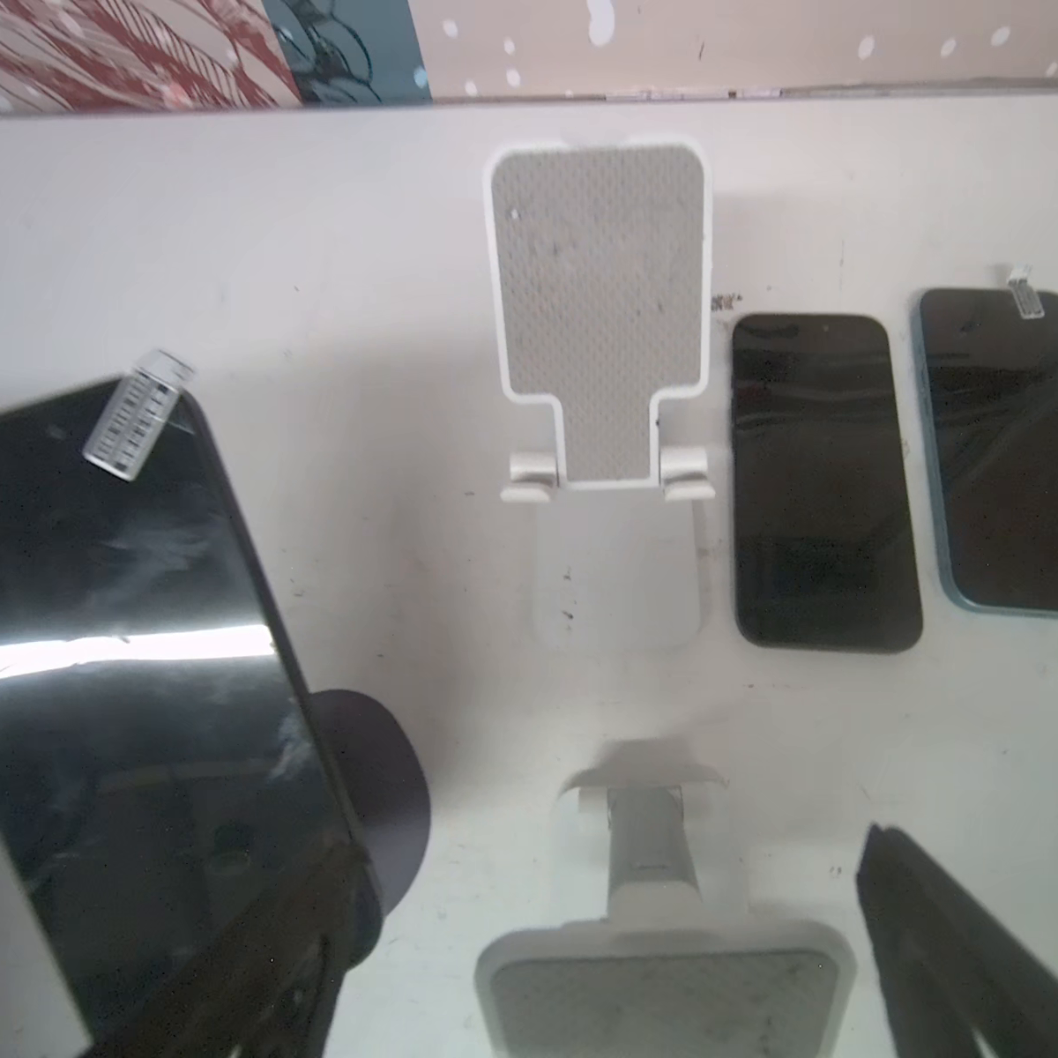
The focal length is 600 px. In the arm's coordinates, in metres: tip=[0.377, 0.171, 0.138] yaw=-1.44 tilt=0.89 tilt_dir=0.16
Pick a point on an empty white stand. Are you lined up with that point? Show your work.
Empty white stand: at (663, 990)
Going straight down, the gripper lands at: (618, 829)
Error right in the image ≈ 0.009 m
Error up in the image ≈ -0.020 m
Image right, in the arm's axes = (cos(yaw), sin(yaw)) = (cos(-1.44), sin(-1.44)) = (0.130, -0.991)
Image up, in the arm's axes = (-sin(yaw), cos(yaw)) = (0.991, 0.130)
Move = error right × image right + error up × image up = 0.009 × (0.130, -0.991) + (-0.020) × (0.991, 0.130) = (-0.019, -0.012) m
New position = tip + move = (0.377, 0.171) + (-0.019, -0.012) = (0.358, 0.159) m
Length of the move = √((-0.019)² + (-0.012)²) = 0.022 m
Lined up (within 0.02 m)? 0.022 ≥ 0.02, so no
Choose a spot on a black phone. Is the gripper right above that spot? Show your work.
Black phone: at (108, 659)
Going straight down, the gripper lands at: (618, 829)
Error right in the image ≈ -0.116 m
Error up in the image ≈ 0.036 m
Image right, in the arm's axes = (cos(yaw), sin(yaw)) = (cos(-1.44), sin(-1.44)) = (0.130, -0.991)
Image up, in the arm's axes = (-sin(yaw), cos(yaw)) = (0.991, 0.130)
Move = error right × image right + error up × image up = -0.116 × (0.130, -0.991) + 0.036 × (0.991, 0.130) = (0.021, 0.120) m
New position = tip + move = (0.377, 0.171) + (0.021, 0.120) = (0.398, 0.291) m
Length of the move = √(0.021² + 0.120²) = 0.122 m
Lined up (within 0.02 m)? 0.122 ≥ 0.02, so no
